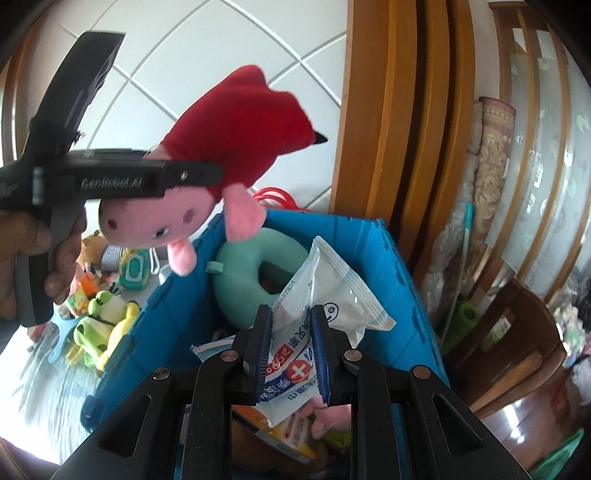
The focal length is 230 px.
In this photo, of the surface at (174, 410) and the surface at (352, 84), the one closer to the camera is the surface at (174, 410).
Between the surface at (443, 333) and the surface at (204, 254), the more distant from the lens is the surface at (443, 333).
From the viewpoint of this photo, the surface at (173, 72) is 19.6 inches away.
